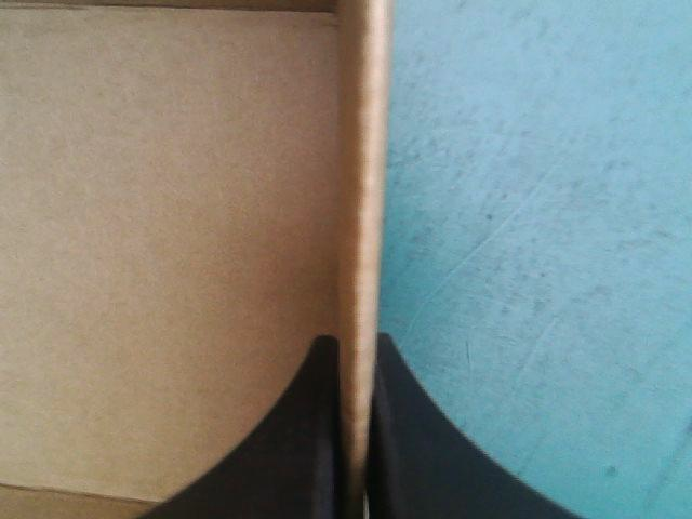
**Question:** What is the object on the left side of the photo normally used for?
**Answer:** It is used for storing or shipping things.

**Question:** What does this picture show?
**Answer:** A close view of the edge of a brown cardboard box on a scuffed teal surface, with dark gripper fingers at the bottom on either side of the edge.

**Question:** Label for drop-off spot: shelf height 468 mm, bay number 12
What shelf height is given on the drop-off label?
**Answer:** 468 mm

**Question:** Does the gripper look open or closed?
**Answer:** Nearly closed

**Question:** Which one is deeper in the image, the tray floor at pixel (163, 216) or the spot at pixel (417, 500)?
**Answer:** the tray floor at pixel (163, 216)

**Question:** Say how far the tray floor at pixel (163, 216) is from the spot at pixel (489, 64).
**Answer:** approximately 12.9 cm

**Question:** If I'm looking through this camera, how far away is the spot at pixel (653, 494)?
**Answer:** approximately 22.2 cm

